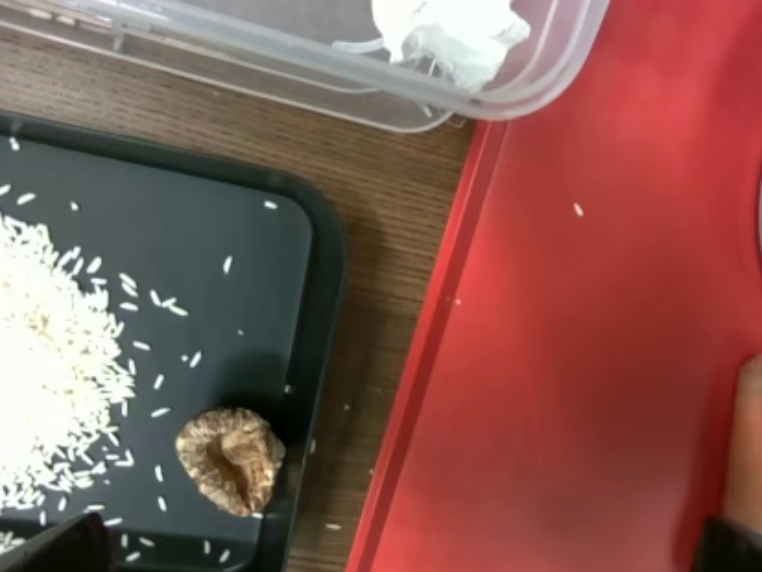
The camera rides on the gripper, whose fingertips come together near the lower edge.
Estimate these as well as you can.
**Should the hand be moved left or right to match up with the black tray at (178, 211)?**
left

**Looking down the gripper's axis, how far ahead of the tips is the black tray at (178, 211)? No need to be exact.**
14 centimeters

